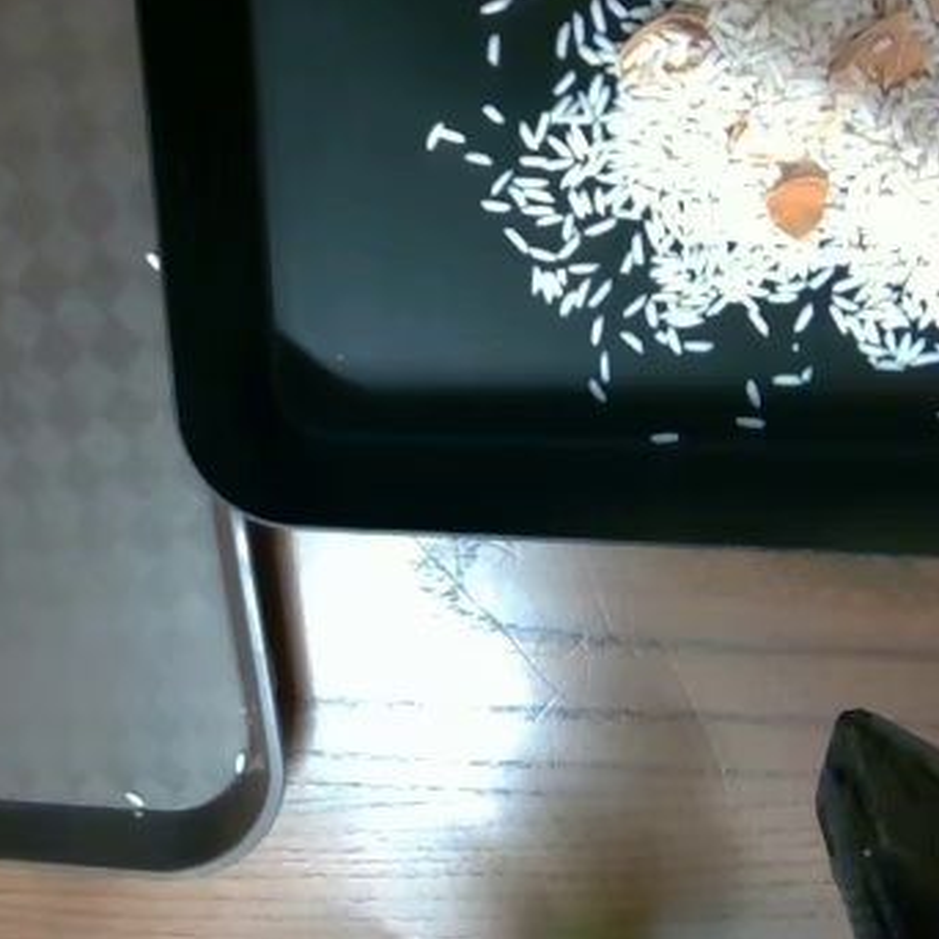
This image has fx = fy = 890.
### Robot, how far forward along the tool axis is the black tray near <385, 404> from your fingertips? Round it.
6 inches

